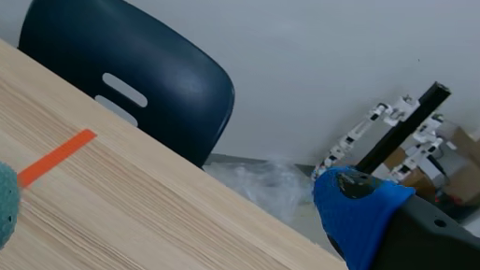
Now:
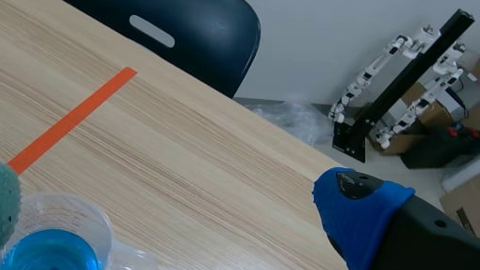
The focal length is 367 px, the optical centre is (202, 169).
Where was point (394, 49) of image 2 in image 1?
[375, 115]
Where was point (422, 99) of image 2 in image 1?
[404, 165]
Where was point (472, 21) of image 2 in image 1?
[448, 93]
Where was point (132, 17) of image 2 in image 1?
[104, 74]
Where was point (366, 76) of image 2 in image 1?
[348, 140]
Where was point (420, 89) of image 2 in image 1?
[402, 155]
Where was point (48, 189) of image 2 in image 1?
out of view
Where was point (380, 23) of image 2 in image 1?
[361, 90]
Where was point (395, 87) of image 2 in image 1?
[377, 152]
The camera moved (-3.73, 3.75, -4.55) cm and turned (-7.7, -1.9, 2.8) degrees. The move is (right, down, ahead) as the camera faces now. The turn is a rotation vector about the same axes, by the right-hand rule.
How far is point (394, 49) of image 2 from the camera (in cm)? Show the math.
In image 1: (375, 115)
Lens distortion: small
Without the rotation = (375, 115) rotated by (7.7, 1.9, -2.8) degrees = (392, 53)
Disparity in y = 53 - 49 = 4 px, too small to triangulate
Depth ≈ 154.0 cm
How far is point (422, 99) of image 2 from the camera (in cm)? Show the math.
In image 1: (404, 165)
Lens distortion: small
Without the rotation = (404, 165) rotated by (7.7, 1.9, -2.8) degrees = (421, 104)
Disparity in y = 104 - 99 = 5 px, too small to triangulate
Depth ≈ 168.9 cm
